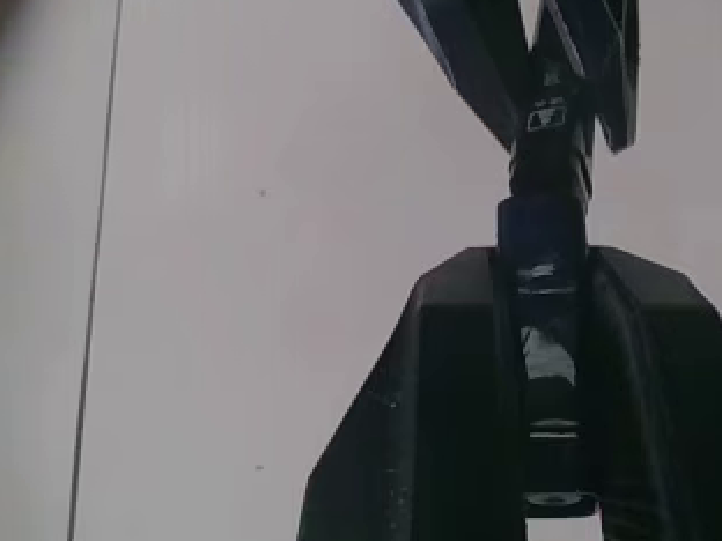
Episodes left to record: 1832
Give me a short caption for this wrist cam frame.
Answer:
Black gripper over a pale surface
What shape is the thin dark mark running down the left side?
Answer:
A long, nearly straight line
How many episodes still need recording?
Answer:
There are 1832 episodes left to record.
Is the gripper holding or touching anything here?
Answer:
No, I can't see any object held by the gripper.
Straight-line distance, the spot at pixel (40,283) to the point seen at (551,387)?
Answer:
25 cm
